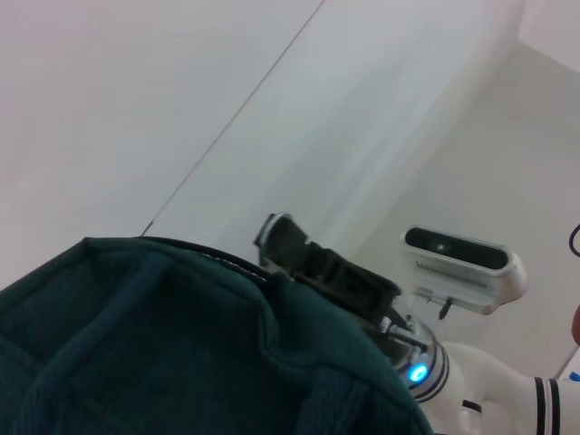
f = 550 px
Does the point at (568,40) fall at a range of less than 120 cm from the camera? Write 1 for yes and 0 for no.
0
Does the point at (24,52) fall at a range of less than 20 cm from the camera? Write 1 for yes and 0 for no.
0
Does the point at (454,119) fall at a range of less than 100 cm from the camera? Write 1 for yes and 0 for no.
0
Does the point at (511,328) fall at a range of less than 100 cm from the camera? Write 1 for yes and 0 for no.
0
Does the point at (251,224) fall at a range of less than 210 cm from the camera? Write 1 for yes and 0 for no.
1
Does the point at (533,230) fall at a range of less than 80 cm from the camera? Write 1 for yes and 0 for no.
0
